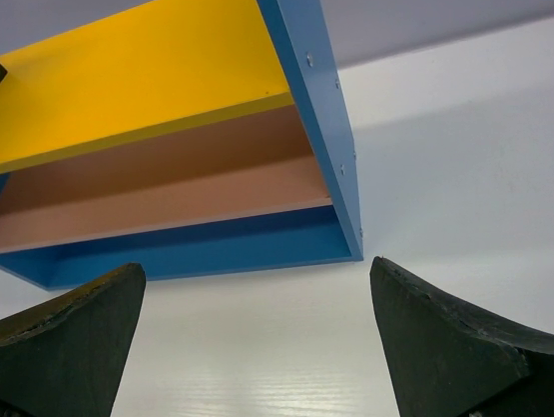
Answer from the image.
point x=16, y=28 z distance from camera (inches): 25.3
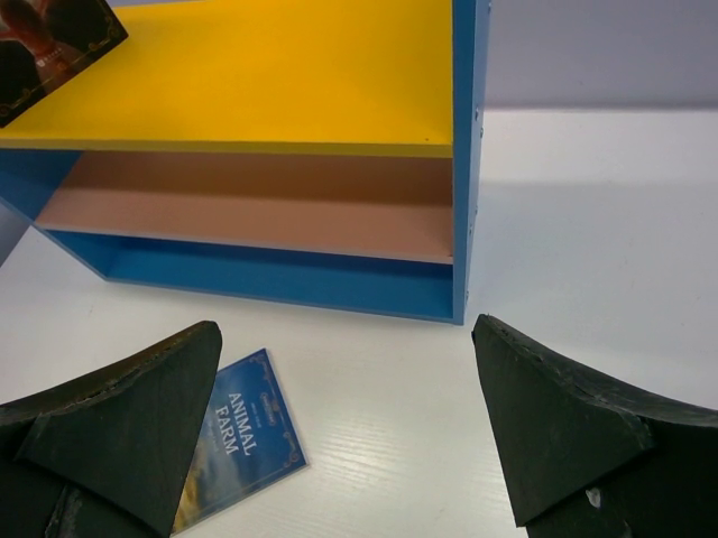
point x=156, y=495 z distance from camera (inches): 4.0
